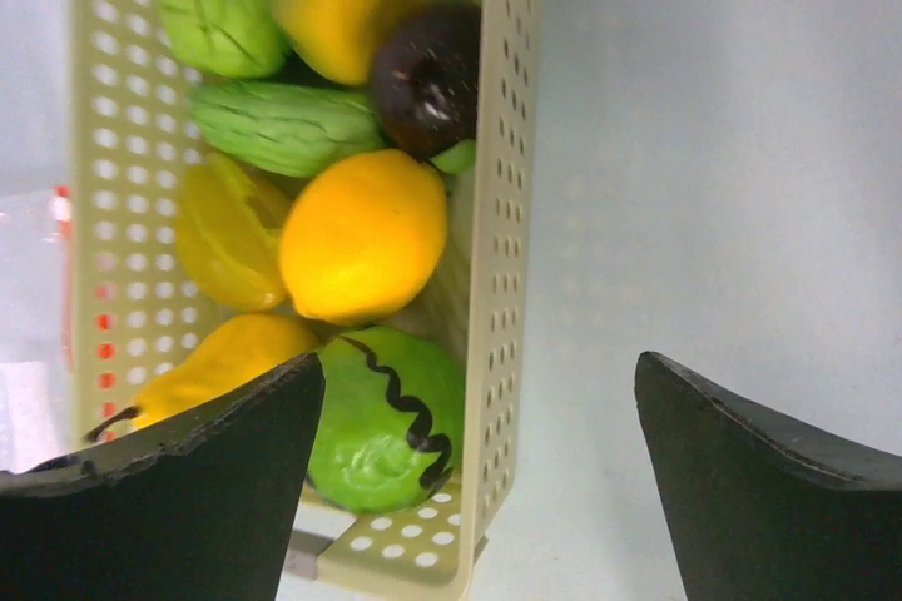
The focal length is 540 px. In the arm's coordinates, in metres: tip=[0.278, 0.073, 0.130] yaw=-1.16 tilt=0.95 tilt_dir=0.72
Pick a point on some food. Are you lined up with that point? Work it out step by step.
Food: at (385, 456)
Spot straight below the gripper: (574, 339)
Error right in the image ≈ -0.055 m
Error up in the image ≈ -0.041 m
Image right, in the arm's axes = (cos(yaw), sin(yaw)) = (cos(-1.16), sin(-1.16)) = (0.399, -0.917)
Image up, in the arm's axes = (-sin(yaw), cos(yaw)) = (0.917, 0.399)
Move = error right × image right + error up × image up = -0.055 × (0.399, -0.917) + (-0.041) × (0.917, 0.399) = (-0.060, 0.034) m
New position = tip + move = (0.278, 0.073) + (-0.060, 0.034) = (0.218, 0.107) m
Distance to move = √((-0.060)² + 0.034²) = 0.069 m
Lined up (within 0.02 m)? 0.069 ≥ 0.02, so no
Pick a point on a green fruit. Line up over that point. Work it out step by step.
Green fruit: at (290, 128)
Spot straight below the gripper: (574, 339)
Error right in the image ≈ -0.122 m
Error up in the image ≈ 0.099 m
Image right, in the arm's axes = (cos(yaw), sin(yaw)) = (cos(-1.16), sin(-1.16)) = (0.399, -0.917)
Image up, in the arm's axes = (-sin(yaw), cos(yaw)) = (0.917, 0.399)
Move = error right × image right + error up × image up = -0.122 × (0.399, -0.917) + 0.099 × (0.917, 0.399) = (0.042, 0.151) m
New position = tip + move = (0.278, 0.073) + (0.042, 0.151) = (0.320, 0.224) m
Distance to move = √(0.042² + 0.151²) = 0.157 m
Already lined up (within 0.02 m)? 0.157 ≥ 0.02, so no
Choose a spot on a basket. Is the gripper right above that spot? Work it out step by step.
Basket: at (404, 554)
Spot straight below the gripper: (574, 339)
Error right in the image ≈ -0.049 m
Error up in the image ≈ -0.079 m
Image right, in the arm's axes = (cos(yaw), sin(yaw)) = (cos(-1.16), sin(-1.16)) = (0.399, -0.917)
Image up, in the arm's axes = (-sin(yaw), cos(yaw)) = (0.917, 0.399)
Move = error right × image right + error up × image up = -0.049 × (0.399, -0.917) + (-0.079) × (0.917, 0.399) = (-0.092, 0.013) m
New position = tip + move = (0.278, 0.073) + (-0.092, 0.013) = (0.186, 0.086) m
Distance to move = √((-0.092)² + 0.013²) = 0.093 m
Lined up (within 0.02 m)? 0.093 ≥ 0.02, so no
